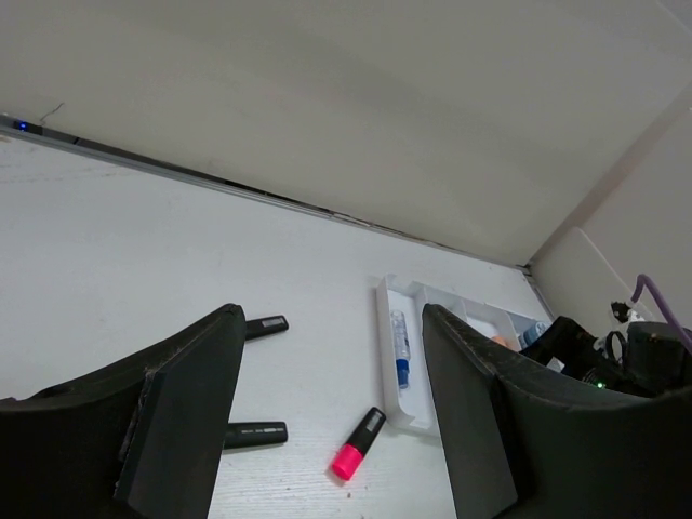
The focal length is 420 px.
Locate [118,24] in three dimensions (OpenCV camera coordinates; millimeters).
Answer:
(-311, -325, 563)

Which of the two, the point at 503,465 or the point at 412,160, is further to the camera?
the point at 412,160

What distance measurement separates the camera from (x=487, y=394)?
7.9cm

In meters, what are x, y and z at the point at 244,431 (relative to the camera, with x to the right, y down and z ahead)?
(-0.109, 0.173, 0.439)

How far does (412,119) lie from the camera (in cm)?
74.2

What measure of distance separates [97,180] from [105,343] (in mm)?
287

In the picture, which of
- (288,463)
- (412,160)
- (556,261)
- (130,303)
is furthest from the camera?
(556,261)

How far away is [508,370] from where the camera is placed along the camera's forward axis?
8.5cm

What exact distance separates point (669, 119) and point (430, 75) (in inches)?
20.94

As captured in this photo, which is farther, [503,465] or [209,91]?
[209,91]

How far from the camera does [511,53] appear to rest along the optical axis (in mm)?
691

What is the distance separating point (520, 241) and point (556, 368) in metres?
0.561

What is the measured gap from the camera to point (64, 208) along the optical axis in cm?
55.6

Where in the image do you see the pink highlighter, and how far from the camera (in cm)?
(359, 443), 49.1 cm

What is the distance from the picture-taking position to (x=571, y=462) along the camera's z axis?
5.5cm

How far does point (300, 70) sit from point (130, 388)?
2.165 ft

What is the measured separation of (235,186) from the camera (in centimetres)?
75.9

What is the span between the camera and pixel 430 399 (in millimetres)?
605
